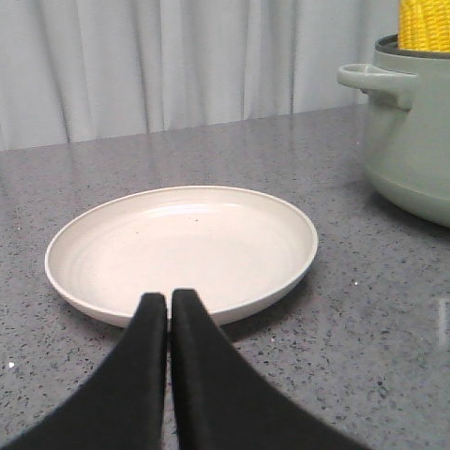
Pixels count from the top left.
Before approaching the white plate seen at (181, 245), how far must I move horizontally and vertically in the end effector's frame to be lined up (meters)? right: 0.017 meters, then down: 0.087 meters
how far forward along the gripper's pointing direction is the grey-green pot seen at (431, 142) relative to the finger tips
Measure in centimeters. 21.5 centimeters
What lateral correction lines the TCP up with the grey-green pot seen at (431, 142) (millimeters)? right: 190 millimeters
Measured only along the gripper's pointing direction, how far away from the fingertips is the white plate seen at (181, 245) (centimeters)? 22.7 centimeters
